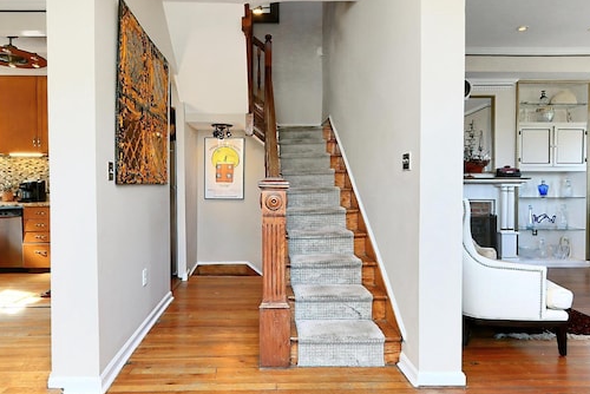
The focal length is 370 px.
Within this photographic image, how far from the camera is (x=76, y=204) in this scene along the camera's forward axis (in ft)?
6.59

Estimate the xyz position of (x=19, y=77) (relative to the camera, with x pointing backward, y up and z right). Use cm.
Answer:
(-483, 164, -377)

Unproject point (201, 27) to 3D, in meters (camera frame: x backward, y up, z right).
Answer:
(-3.67, 1.71, -0.95)

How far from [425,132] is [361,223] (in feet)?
4.62

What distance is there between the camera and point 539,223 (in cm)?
582

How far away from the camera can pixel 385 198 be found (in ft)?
9.38

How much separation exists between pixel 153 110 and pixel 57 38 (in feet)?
3.50

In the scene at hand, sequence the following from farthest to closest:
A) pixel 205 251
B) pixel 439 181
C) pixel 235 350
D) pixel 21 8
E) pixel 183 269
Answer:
pixel 205 251 > pixel 183 269 > pixel 21 8 > pixel 235 350 > pixel 439 181

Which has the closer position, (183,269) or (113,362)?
(113,362)

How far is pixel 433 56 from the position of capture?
2.20m

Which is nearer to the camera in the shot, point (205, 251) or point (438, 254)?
point (438, 254)

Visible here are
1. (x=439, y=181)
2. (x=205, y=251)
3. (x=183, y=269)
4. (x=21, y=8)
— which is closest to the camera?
(x=439, y=181)

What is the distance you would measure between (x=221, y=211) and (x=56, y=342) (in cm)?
375

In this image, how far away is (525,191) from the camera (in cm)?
582

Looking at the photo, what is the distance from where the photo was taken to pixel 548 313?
108 inches

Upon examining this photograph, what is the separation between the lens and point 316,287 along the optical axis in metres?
2.99

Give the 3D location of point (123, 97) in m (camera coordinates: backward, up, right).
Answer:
(-2.35, 0.65, -1.12)

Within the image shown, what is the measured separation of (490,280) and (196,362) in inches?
83.8

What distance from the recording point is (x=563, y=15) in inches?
161

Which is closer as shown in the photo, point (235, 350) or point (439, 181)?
point (439, 181)

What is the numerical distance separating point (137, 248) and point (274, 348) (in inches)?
50.2

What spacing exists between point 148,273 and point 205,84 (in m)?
2.31

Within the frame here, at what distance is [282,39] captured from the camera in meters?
5.72
